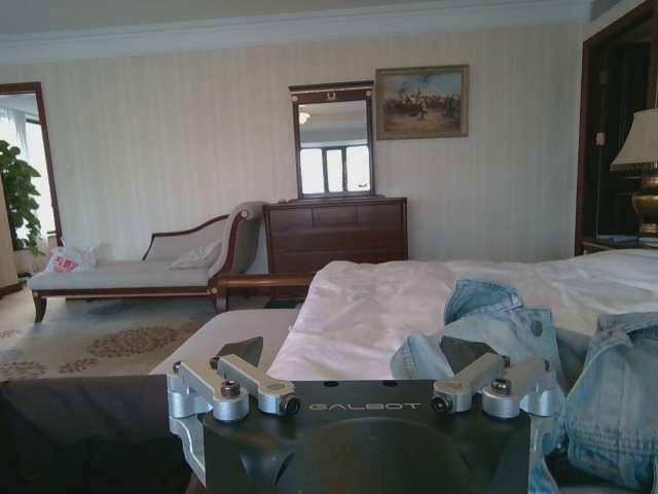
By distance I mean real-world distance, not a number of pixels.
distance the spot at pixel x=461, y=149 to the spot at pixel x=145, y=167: 2.93 m
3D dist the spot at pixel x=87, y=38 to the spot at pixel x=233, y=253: 2.48 m
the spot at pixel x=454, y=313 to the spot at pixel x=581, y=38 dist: 4.06 m
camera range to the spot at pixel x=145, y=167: 3.80 m
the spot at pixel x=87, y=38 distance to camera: 3.64 m
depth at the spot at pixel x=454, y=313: 0.48 m
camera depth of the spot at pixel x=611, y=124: 3.36 m
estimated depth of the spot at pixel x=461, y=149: 3.64 m
